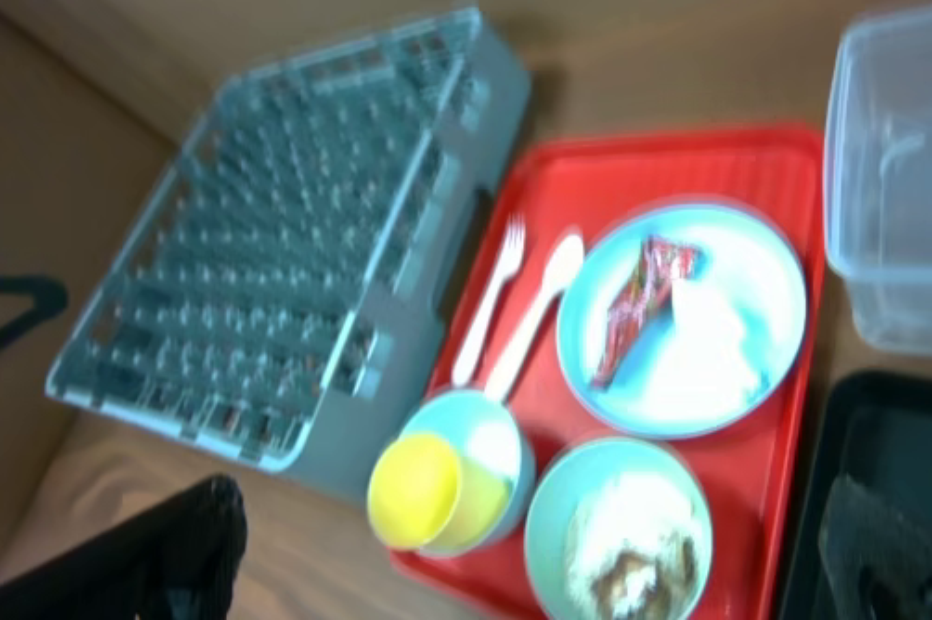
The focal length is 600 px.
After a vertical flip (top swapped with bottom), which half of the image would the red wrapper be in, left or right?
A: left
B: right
B
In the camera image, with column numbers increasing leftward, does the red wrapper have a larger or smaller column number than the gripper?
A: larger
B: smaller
B
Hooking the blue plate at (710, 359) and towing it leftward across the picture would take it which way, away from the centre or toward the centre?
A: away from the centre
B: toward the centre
B
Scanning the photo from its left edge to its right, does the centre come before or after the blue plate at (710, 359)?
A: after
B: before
B
